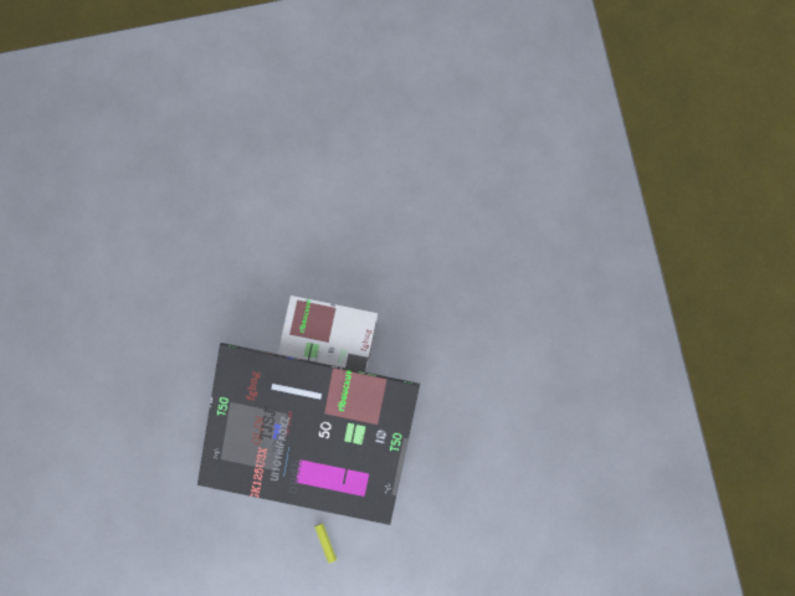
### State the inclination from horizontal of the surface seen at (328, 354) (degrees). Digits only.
0

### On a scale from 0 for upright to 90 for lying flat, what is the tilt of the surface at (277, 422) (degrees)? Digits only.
67

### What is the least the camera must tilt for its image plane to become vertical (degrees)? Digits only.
81

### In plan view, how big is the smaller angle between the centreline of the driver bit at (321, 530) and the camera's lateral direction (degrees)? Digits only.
68

